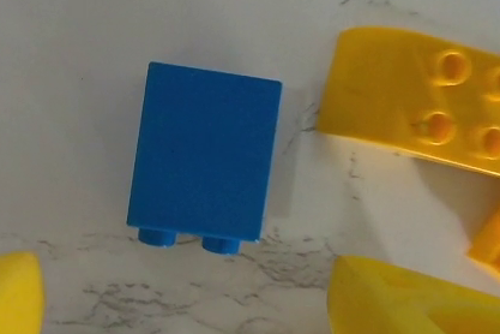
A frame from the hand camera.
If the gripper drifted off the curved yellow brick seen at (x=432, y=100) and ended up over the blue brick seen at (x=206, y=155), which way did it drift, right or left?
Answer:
left
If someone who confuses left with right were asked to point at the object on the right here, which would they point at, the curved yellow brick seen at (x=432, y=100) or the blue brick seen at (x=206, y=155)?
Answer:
the blue brick
